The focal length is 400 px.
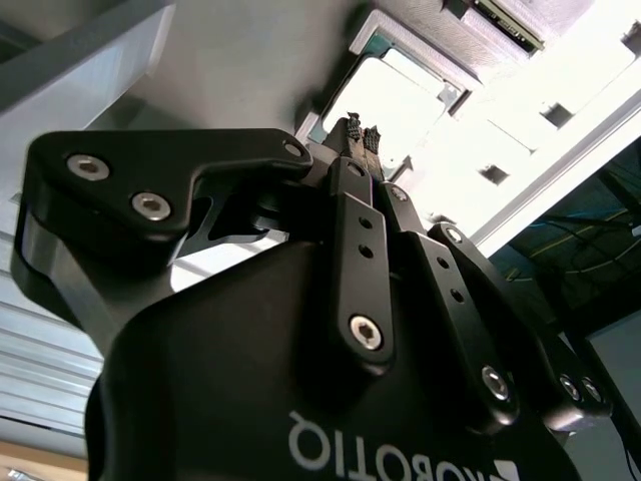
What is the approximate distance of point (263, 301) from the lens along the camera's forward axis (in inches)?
3.02

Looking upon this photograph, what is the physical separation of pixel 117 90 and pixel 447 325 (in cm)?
13.8

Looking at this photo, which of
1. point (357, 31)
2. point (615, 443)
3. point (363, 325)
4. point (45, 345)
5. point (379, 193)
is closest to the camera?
point (363, 325)

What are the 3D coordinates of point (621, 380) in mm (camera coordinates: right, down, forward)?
(800, 372, 1035)

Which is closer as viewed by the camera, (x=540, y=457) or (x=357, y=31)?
(x=540, y=457)

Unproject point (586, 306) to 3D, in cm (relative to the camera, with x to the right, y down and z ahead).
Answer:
(100.2, 25.0, 146.8)

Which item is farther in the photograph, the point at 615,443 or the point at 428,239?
the point at 615,443

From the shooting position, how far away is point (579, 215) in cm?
117.9

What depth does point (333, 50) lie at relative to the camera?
0.554ft

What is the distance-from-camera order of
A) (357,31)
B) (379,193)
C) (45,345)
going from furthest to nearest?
(45,345), (357,31), (379,193)

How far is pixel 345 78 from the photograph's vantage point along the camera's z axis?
0.165 meters

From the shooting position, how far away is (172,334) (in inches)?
2.45

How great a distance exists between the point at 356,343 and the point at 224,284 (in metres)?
0.027

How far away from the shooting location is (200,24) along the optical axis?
163 millimetres

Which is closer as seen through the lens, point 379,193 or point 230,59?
point 379,193

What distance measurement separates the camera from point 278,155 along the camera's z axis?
0.110 meters

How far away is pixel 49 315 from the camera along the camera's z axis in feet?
0.997

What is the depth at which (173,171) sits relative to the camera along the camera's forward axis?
0.278ft

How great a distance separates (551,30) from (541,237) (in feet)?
4.207

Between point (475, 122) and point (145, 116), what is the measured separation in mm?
161

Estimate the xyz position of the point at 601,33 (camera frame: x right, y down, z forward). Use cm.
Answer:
(12.1, -8.8, 16.8)

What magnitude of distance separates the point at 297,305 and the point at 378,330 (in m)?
0.017

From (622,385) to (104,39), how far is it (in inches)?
52.42
